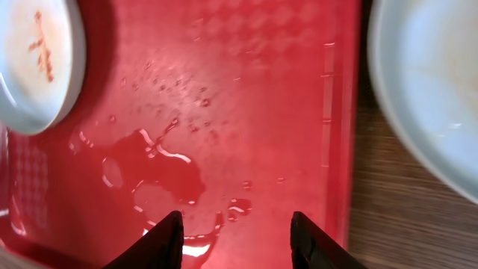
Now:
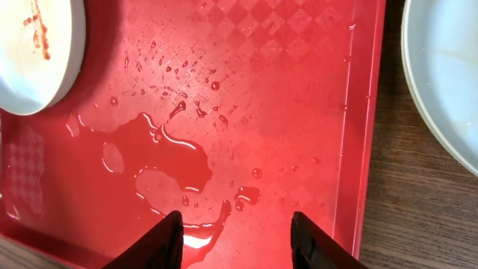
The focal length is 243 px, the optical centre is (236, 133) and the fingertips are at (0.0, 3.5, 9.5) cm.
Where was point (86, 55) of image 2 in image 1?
[86, 76]
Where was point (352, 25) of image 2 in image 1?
[329, 43]
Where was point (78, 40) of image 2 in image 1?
[78, 62]
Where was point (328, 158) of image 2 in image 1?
[314, 170]
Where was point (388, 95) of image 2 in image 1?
[367, 107]
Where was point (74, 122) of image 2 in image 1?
[76, 140]
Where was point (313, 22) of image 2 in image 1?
[294, 41]
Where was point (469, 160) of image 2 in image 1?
[441, 168]
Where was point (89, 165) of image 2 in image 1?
[89, 180]
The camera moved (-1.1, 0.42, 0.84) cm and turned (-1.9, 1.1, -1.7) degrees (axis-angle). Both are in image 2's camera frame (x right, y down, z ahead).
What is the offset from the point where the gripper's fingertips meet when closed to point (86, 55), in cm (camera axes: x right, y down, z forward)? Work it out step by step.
Match in image 1: (86, 76)
Lens distortion: small
Corrected for the turn = (86, 76) rotated by (1.9, -1.1, 1.7) degrees = (80, 62)
Shift in y = 62 - 55 = 7 px, too small to triangulate
Depth by eye ≈ 23.1 cm
Right of the camera ≈ -14.5 cm
Down from the camera ≈ -7.5 cm
From the fingertips = (right, down, depth) - fingertips = (-14.5, -7.5, 23.1) - (0.0, 3.5, 9.5) = (-14.5, -11.0, 13.6) cm
Between the fingers? no
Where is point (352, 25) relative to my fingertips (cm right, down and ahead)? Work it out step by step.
Match in image 1: (329, 43)
Lens distortion: small, but the point shifts too little to triangulate reliably
Depth by eye ≈ 14.5 cm
Right of the camera = (x - centre x) * depth / focal length = (352 - 236) * 14.5 / 243 = 6.9 cm
Down from the camera = (y - centre y) * depth / focal length = (25 - 133) * 14.5 / 243 = -6.4 cm
From the fingertips = (right, down, depth) - fingertips = (6.9, -6.4, 14.5) - (0.0, 3.5, 9.5) = (6.9, -9.9, 5.0) cm
Between the fingers? no
